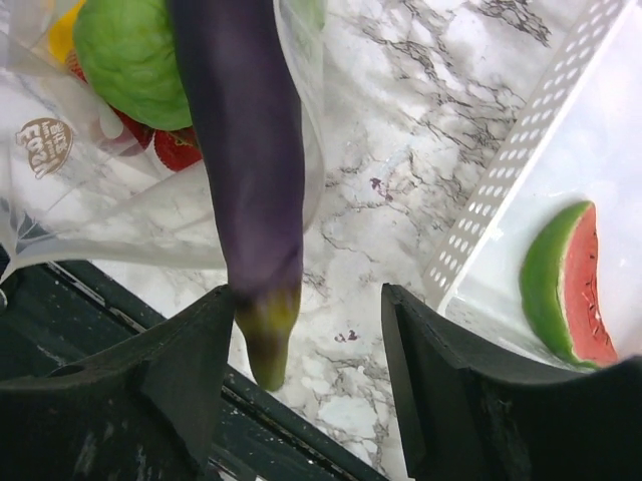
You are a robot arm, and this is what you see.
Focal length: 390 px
[request] Compared with panning right, does panning the camera left carry more or less chance of the white basket at pixel 464,268 blocking the middle of the view?
[reply] less
[request] Suppose the right side of the image were blacked out. Would the part of the white basket at pixel 464,268 be hidden?
[reply] yes
